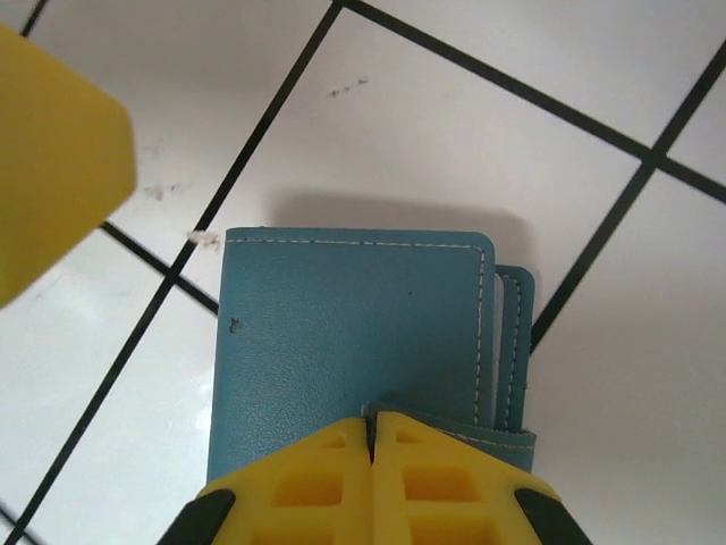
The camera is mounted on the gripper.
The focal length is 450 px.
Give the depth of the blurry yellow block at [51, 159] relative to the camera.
5.8 centimetres

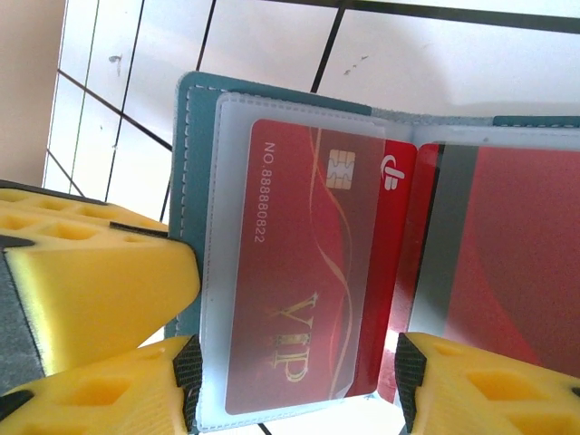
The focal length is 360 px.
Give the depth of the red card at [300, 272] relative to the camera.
10.4 centimetres

